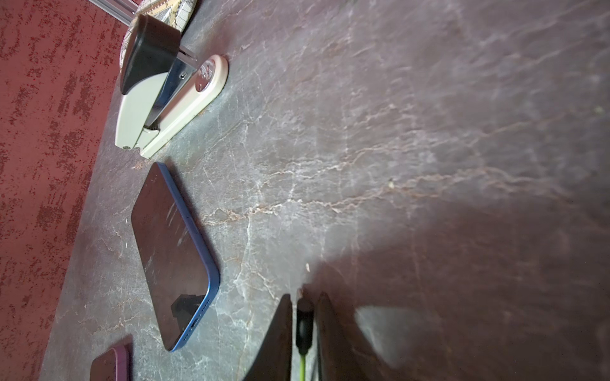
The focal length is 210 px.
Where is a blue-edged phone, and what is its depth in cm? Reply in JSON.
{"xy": [181, 270], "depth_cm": 15.7}
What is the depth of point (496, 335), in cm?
6.6
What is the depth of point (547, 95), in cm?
6.9
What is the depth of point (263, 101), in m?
0.152
